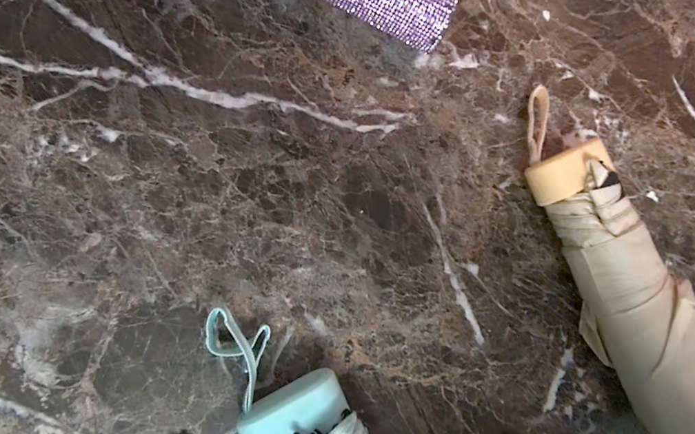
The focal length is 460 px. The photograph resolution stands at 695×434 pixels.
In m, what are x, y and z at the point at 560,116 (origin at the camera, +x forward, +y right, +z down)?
(0.308, 0.140, -0.063)

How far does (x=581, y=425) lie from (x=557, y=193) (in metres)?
0.13

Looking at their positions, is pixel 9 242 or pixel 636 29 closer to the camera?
pixel 9 242

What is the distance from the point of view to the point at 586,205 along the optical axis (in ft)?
0.89

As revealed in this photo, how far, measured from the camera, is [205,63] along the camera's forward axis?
26.0 centimetres

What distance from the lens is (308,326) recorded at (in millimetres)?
258

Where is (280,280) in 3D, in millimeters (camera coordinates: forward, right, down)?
(257, -38, 32)

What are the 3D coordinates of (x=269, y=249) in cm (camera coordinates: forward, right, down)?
(25.8, -4.4, 1.6)

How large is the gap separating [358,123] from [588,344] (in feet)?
0.62

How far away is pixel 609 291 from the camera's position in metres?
0.27

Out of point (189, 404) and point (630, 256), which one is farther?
point (630, 256)

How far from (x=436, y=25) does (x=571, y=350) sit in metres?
0.20

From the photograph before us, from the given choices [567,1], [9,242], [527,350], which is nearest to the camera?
[9,242]

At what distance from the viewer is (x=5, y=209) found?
23.0 centimetres

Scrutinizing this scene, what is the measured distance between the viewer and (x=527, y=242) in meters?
0.29

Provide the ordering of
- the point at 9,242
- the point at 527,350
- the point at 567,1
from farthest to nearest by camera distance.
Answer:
the point at 567,1 → the point at 527,350 → the point at 9,242

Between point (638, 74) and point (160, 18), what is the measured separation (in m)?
0.32

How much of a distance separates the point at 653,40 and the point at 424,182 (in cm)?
20.5

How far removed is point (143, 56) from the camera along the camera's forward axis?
0.829 feet

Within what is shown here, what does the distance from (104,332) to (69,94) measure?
11.9cm

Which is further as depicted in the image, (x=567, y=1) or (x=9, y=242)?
(x=567, y=1)

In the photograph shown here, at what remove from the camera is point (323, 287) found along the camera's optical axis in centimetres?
26.2

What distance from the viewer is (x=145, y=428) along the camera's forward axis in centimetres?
23.6
